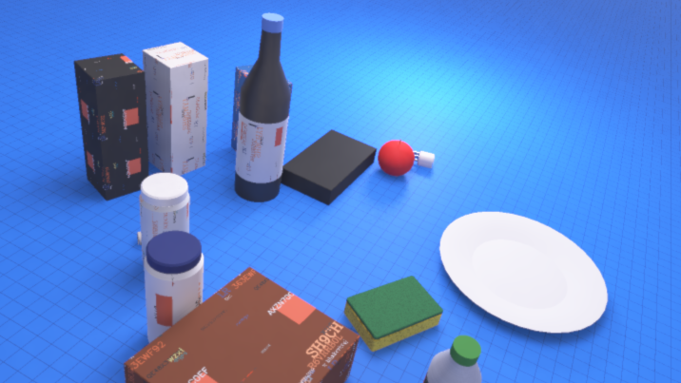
**Question:** distance from camera to the sponge at pixel <392, 312>? I need it in cm. Answer in a sentence.
**Answer:** As far as I can tell, the sponge at pixel <392, 312> is 75.9 cm from the camera.

**Question:** Please tell me the depth of the box at pixel <113, 124> as seen from the camera. I need it in cm. Answer in a sentence.
**Answer:** The distance between the lens and the box at pixel <113, 124> is 82.9 cm.

**Question:** Can you tell how far the plug at pixel <424, 159> is from the camera? I need it in cm. Answer in a sentence.
**Answer:** The camera sees the plug at pixel <424, 159> at a depth of 110.3 cm.

**Question:** Of the two, the spot at <358, 373> and the spot at <420, 258>, which is closest to the camera? Answer in a sentence.
**Answer:** Out of the spot at <358, 373> and the spot at <420, 258>, closest to the camera is the spot at <358, 373>.

